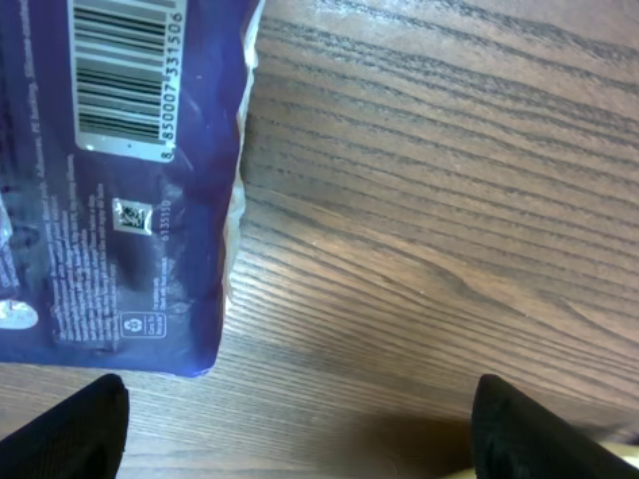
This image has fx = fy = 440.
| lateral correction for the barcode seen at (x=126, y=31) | Left: 3 centimetres |
